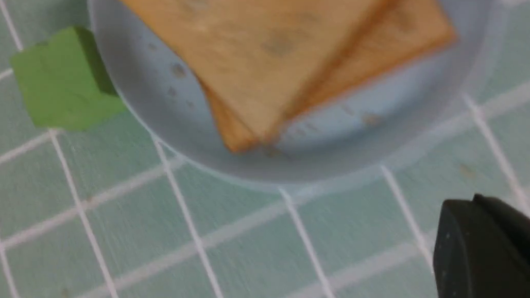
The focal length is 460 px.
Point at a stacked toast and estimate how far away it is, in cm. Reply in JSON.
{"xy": [267, 5], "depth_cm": 19.8}
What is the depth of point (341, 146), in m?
0.22
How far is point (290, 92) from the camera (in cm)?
19.4
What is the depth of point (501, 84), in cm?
21.5
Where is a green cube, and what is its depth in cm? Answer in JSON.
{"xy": [61, 76], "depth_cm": 21.2}
